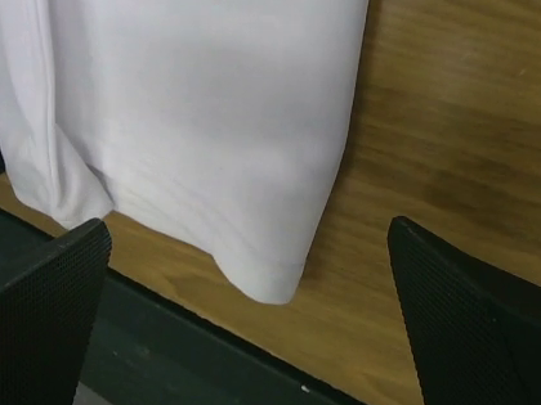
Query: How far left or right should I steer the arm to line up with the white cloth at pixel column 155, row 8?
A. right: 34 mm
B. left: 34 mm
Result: B. left: 34 mm
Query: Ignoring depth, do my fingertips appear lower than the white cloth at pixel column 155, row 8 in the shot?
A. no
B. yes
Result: B. yes
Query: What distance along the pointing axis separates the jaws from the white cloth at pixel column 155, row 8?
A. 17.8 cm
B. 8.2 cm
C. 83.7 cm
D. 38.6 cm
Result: B. 8.2 cm
